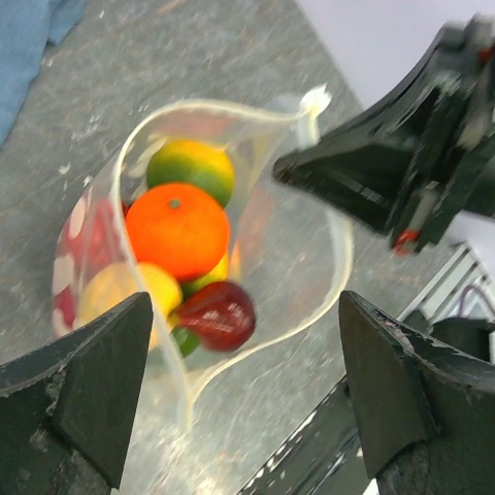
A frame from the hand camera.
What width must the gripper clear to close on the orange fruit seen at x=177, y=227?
7.3 cm

